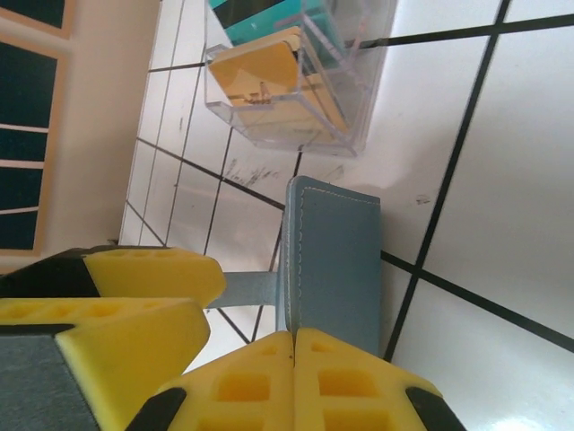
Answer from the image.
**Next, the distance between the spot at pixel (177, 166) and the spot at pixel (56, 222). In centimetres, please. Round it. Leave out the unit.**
33

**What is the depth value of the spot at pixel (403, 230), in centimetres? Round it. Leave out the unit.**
16

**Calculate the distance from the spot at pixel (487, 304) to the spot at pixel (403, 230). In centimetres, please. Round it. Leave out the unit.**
5

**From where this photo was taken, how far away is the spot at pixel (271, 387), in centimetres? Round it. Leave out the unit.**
6

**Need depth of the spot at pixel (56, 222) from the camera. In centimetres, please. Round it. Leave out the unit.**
58

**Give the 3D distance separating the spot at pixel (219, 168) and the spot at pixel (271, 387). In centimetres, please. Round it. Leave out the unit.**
26

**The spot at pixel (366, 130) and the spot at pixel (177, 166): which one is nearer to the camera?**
spot at pixel (366, 130)

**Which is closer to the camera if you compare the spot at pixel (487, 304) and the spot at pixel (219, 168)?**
spot at pixel (487, 304)

